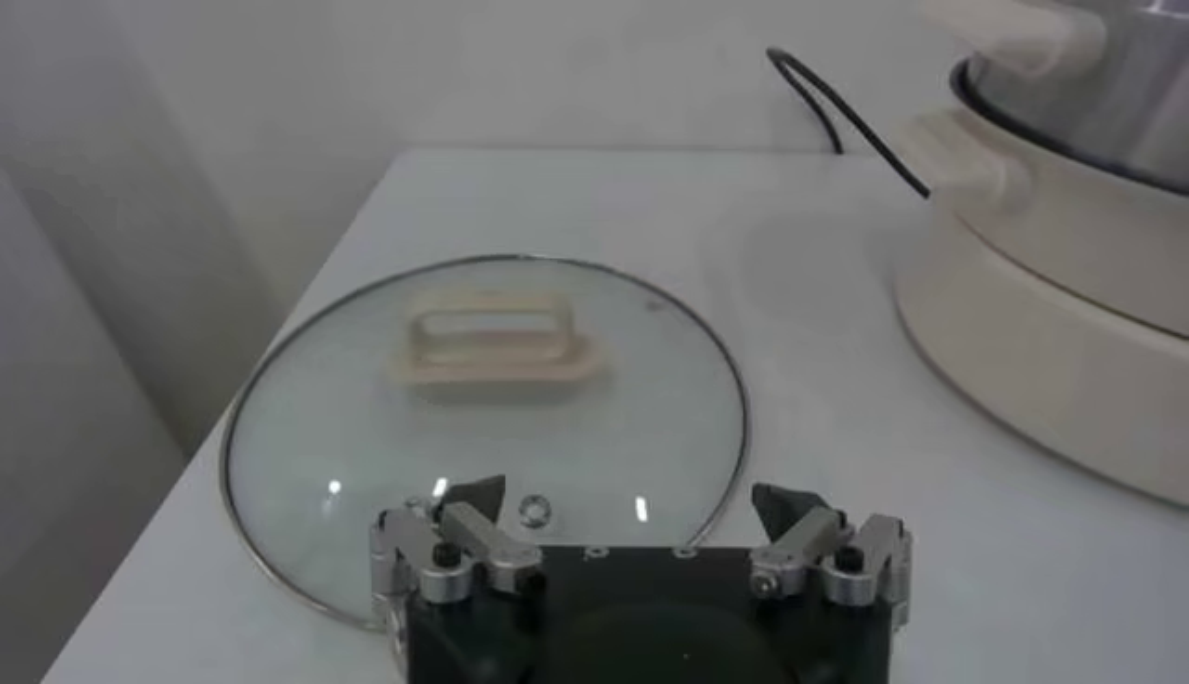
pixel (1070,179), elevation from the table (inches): 5
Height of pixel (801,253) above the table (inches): 0
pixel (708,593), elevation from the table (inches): 5
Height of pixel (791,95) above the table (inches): 2
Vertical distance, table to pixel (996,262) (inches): 3
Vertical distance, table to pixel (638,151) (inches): 0
